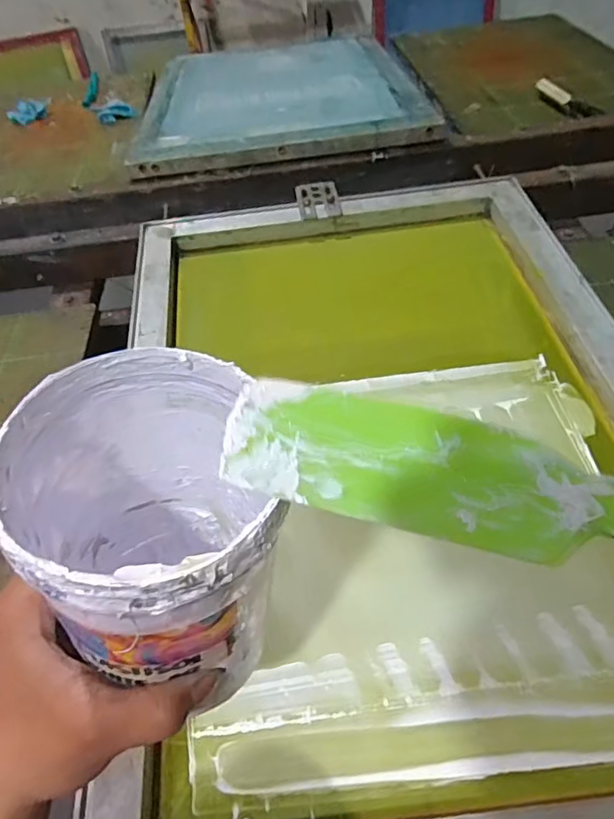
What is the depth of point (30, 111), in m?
1.113
